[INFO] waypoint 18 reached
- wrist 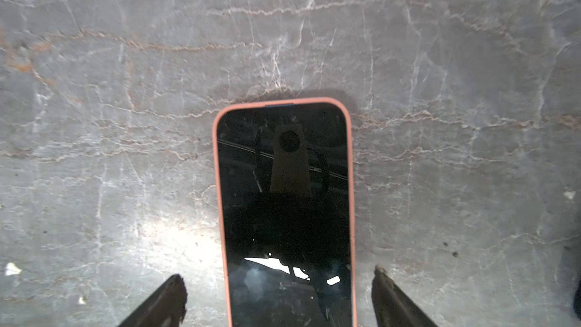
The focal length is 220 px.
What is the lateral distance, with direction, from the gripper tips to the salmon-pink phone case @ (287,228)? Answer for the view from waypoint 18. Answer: right: 8 millimeters
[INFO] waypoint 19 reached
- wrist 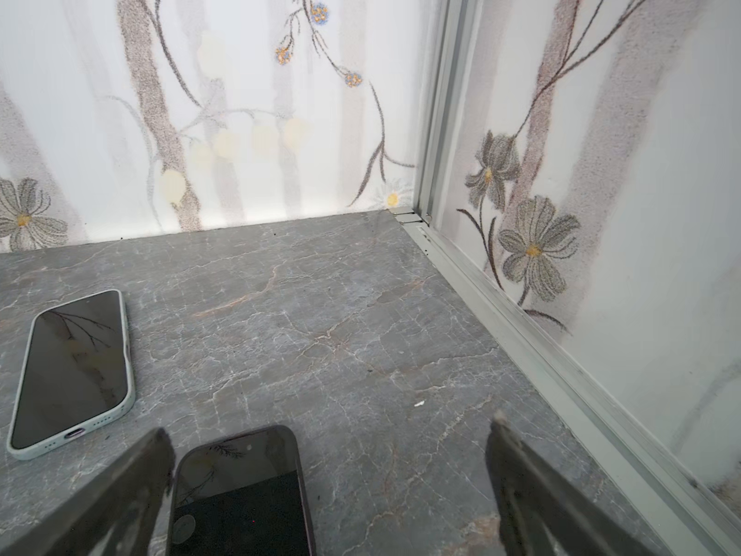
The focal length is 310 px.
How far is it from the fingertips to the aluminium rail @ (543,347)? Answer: about 312 millimeters
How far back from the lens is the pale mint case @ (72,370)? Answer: about 252 millimeters
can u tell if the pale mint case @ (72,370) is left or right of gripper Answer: left
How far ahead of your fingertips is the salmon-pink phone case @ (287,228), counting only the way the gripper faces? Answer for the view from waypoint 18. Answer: about 37 millimeters
